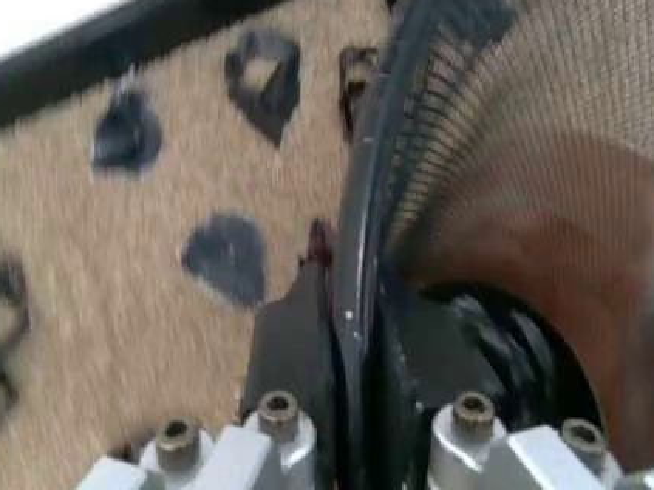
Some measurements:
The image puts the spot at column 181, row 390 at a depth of 0.340 metres.
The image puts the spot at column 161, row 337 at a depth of 0.347 metres.
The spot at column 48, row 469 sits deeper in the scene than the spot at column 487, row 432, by 0.233 metres.
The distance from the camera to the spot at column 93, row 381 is 0.335 metres.
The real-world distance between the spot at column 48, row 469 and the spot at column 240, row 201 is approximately 0.191 metres.
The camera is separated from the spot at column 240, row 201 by 0.375 metres.
